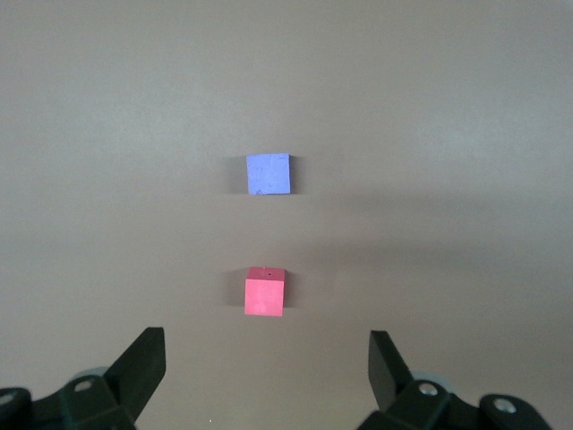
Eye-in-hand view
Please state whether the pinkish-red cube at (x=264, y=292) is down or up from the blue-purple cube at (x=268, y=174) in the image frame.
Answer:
down
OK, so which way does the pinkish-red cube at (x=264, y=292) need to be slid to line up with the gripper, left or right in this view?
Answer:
right
